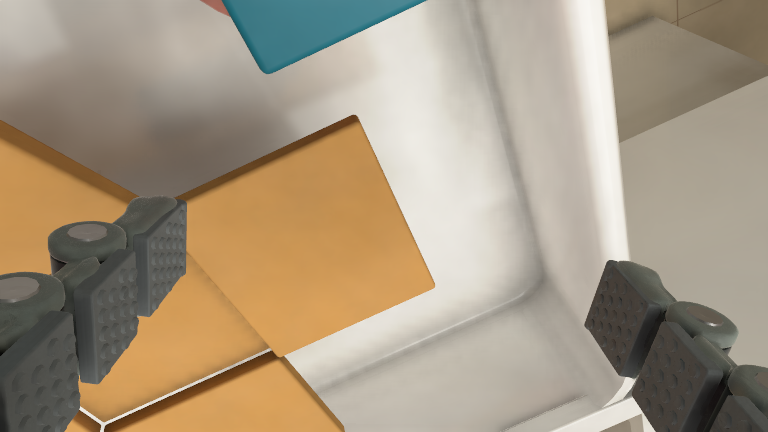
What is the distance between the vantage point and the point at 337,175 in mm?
230

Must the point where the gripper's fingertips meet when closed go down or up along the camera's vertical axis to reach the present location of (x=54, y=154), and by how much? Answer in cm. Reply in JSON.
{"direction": "up", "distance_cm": 3.4}

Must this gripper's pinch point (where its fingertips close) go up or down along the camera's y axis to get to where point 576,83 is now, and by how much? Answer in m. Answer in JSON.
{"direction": "up", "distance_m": 0.072}

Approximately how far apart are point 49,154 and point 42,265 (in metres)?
0.071

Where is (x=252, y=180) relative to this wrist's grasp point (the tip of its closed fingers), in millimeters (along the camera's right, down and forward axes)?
(-59, -29, 73)

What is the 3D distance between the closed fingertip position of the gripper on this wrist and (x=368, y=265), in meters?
0.116

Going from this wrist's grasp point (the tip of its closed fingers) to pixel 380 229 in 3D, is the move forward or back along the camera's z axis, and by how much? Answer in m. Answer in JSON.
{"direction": "forward", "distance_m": 0.103}

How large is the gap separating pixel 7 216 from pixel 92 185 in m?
0.029

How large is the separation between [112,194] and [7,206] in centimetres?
3.2

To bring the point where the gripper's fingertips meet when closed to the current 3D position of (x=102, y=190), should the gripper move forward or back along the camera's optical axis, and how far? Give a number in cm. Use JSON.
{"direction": "forward", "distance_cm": 4.3}

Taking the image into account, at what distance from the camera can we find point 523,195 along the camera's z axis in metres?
0.415

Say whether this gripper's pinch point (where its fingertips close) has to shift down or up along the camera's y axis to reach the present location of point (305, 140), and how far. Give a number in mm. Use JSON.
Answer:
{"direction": "up", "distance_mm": 46}

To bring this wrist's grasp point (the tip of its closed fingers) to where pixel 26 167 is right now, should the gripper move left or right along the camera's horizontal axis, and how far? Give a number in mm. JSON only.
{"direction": "left", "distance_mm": 114}

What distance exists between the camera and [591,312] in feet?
0.500

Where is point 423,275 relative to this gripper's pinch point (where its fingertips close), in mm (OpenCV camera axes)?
(17, 17, 128)

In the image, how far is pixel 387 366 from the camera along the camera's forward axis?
0.489m

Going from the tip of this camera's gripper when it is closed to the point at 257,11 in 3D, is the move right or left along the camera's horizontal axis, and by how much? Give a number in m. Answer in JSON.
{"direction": "left", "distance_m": 0.030}

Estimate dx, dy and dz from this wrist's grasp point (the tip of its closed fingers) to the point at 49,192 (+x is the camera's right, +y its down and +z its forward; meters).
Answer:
(-0.116, -0.022, 0.030)

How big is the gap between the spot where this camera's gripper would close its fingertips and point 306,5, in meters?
0.072

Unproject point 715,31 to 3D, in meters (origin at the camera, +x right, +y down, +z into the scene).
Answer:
(0.785, -0.437, 1.251)
